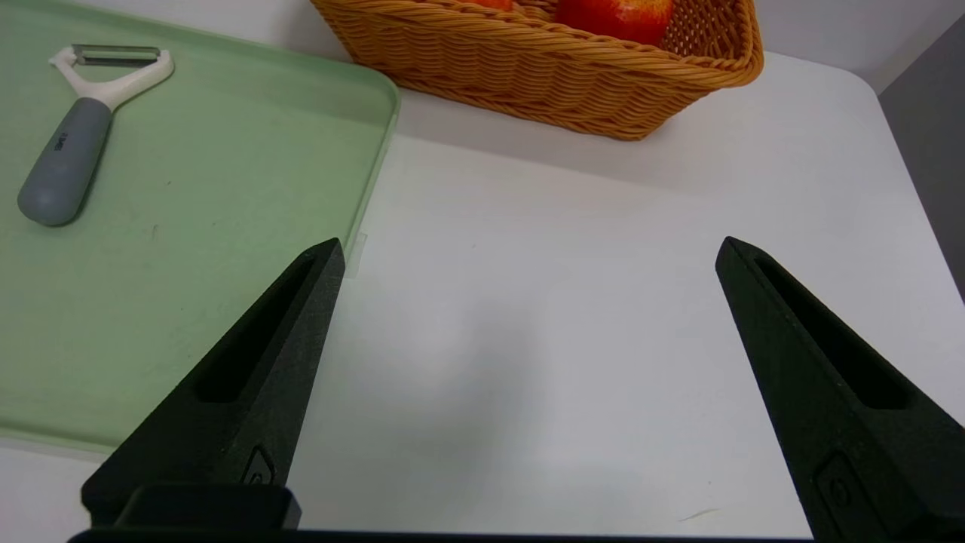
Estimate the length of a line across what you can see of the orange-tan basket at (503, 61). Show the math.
Real size ≈ 24.1 cm
Edges: (378, 69), (761, 69)
Apparent size = 761 - 378 = 383 px
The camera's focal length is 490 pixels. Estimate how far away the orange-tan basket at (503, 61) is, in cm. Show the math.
Distance = focal length · real size / apparent size = 490 · 24.1 / 383 = 30.8 cm
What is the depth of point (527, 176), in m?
0.328
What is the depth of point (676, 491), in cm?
23.7
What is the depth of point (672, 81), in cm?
27.8
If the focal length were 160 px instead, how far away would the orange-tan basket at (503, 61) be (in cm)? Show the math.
Distance = focal length · real size / apparent size = 160 · 24.1 / 383 = 10.1 cm
